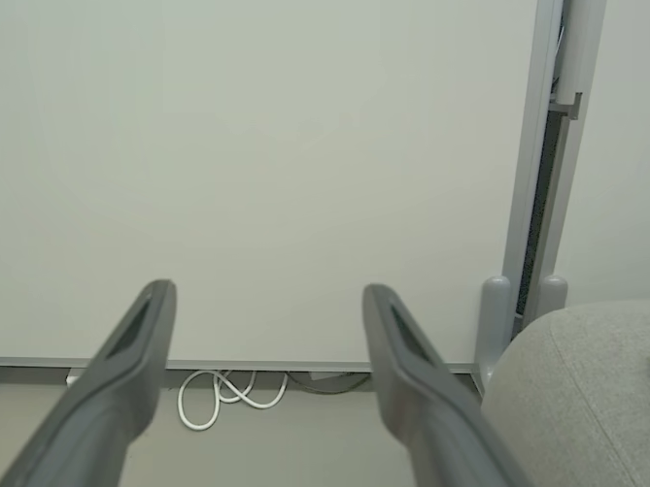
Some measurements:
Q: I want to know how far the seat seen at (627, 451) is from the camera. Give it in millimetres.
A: 305 millimetres.
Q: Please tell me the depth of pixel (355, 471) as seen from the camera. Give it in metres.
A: 0.692 metres.
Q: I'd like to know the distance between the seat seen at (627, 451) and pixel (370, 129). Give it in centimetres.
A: 47.0 centimetres.
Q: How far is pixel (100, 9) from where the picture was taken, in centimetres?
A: 60.2 centimetres.
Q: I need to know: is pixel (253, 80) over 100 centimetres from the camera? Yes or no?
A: No.
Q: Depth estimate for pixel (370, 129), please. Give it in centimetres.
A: 65.7 centimetres.
